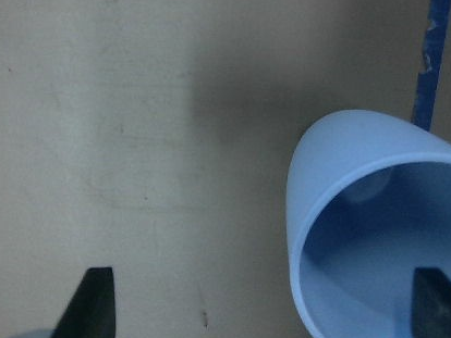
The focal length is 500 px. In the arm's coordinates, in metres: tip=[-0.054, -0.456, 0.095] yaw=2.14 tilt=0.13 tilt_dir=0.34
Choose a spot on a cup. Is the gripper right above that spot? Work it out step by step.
Cup: at (386, 201)
Going straight down, the gripper lands at: (250, 165)
Offset right in the picture ≈ 0.068 m
Offset up in the picture ≈ -0.016 m
Picture right, in the arm's axes = (cos(yaw), sin(yaw)) = (cos(2.14), sin(2.14)) = (-0.539, 0.842)
Picture up, in the arm's axes = (-sin(yaw), cos(yaw)) = (-0.842, -0.539)
Move = offset right × picture right + offset up × picture up = 0.068 × (-0.539, 0.842) + (-0.016) × (-0.842, -0.539) = (-0.023, 0.066) m
Goal = tip + move = (-0.054, -0.456) + (-0.023, 0.066) = (-0.077, -0.390) m
Length of the move = √((-0.023)² + 0.066²) = 0.070 m
Lined up (within 0.02 m)? 0.070 ≥ 0.02, so no
